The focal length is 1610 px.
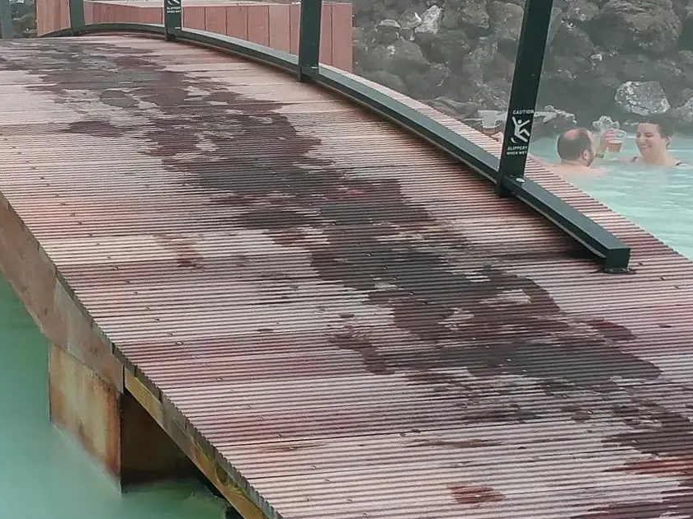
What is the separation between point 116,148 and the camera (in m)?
4.23

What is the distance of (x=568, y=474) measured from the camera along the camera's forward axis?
7.45 feet

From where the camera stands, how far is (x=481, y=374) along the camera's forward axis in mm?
2713

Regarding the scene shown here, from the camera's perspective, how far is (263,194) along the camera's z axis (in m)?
3.84

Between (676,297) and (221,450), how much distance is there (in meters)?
1.22

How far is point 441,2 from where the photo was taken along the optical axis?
11846mm

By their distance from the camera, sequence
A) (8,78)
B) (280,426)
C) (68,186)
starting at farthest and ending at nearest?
(8,78)
(68,186)
(280,426)

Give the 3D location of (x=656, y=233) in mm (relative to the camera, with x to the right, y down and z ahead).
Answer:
(1728, -145, 8887)

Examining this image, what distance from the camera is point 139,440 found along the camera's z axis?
3.25 m

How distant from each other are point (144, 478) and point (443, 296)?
0.72 m

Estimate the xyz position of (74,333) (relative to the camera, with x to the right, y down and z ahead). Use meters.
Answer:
(-0.54, 0.15, 3.25)

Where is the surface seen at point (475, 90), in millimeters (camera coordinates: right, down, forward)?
(881, -1156, 10931)

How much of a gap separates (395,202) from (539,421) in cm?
137

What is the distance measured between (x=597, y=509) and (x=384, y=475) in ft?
1.01

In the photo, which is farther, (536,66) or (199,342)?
(536,66)

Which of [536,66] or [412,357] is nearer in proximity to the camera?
[412,357]

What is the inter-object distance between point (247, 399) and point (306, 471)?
1.07 feet

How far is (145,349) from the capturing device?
111 inches

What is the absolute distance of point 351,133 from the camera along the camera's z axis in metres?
4.47

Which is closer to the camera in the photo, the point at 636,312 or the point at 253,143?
the point at 636,312

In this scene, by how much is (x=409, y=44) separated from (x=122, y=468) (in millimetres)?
8405

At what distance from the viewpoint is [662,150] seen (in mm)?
10145

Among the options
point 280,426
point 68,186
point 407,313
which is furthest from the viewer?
point 68,186
